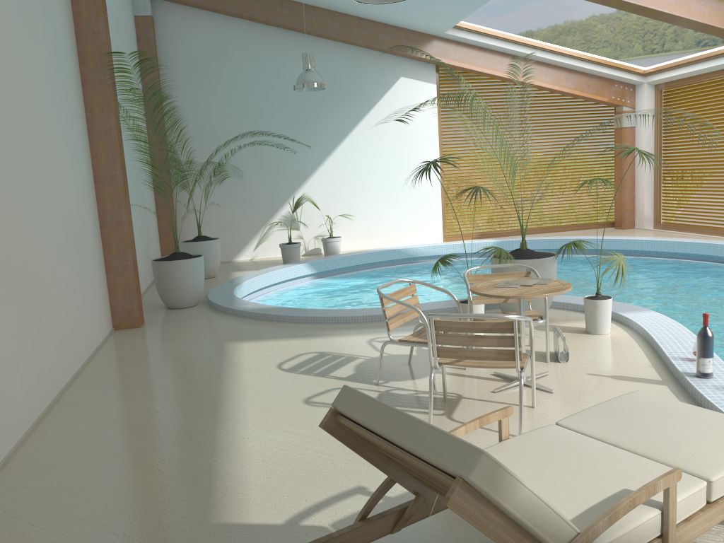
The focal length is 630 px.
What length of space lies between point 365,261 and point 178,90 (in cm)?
478

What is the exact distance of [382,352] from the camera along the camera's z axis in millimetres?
4639

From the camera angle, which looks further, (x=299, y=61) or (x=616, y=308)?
(x=299, y=61)

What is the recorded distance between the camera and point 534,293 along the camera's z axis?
4171 millimetres

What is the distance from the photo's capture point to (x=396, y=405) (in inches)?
168

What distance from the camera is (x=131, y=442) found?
3944 mm

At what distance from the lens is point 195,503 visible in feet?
10.3

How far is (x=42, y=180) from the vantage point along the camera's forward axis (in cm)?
501

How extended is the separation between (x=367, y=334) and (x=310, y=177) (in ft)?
22.6

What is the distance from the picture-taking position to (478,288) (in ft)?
14.6

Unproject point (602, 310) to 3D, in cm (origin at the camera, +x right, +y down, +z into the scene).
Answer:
(215, 34, 561)

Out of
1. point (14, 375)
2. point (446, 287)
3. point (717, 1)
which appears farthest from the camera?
point (446, 287)

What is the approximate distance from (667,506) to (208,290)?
8.00 m

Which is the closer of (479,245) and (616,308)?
(616,308)

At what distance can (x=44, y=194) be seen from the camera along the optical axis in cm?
504

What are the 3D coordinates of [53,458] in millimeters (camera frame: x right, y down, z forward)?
(-1860, 1127, 3778)

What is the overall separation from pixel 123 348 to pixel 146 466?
2.92m

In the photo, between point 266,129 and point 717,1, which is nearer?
point 717,1

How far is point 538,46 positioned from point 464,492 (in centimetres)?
1224

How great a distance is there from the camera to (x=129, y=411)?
4.50m

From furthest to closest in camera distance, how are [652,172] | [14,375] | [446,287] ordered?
[652,172] → [446,287] → [14,375]

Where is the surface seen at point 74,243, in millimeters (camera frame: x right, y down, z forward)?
(-2664, -259, 5811)

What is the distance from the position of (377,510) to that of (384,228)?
10.2m
